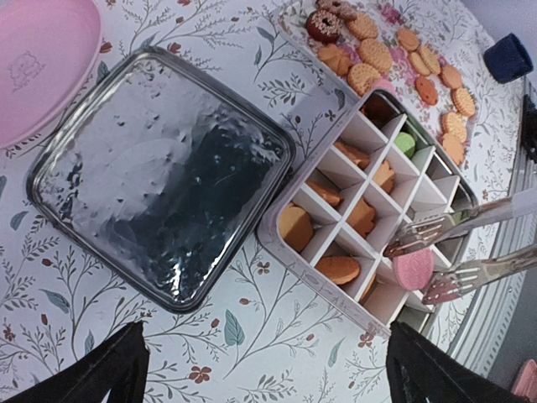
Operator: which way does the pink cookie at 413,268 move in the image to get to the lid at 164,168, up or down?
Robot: up
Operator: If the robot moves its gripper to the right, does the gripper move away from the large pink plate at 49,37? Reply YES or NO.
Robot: YES
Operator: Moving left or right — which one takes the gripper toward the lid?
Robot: left
